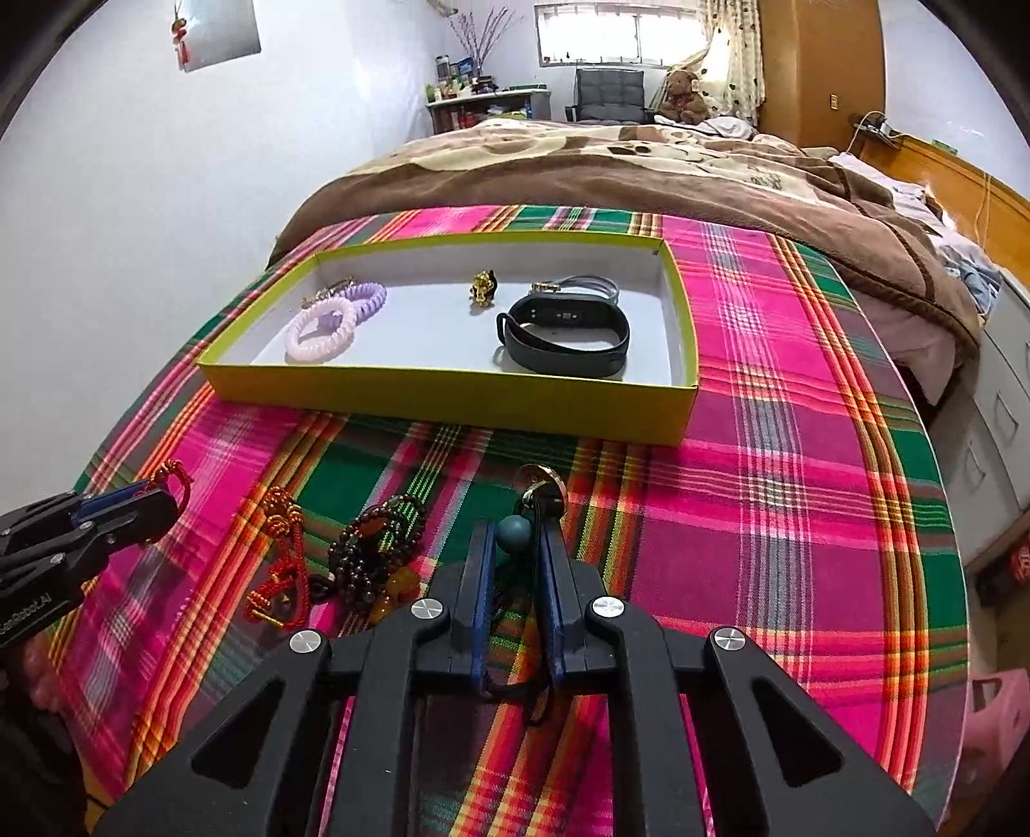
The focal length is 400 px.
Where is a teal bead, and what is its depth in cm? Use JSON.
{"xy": [513, 530], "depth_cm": 11.7}
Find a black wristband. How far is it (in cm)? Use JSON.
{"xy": [545, 309], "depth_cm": 20.5}
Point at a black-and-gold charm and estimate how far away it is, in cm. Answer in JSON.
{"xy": [484, 286], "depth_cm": 23.2}
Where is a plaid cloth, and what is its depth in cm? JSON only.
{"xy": [795, 518], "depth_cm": 12.6}
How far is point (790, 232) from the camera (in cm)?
50.0
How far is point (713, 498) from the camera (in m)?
0.138
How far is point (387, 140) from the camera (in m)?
1.750
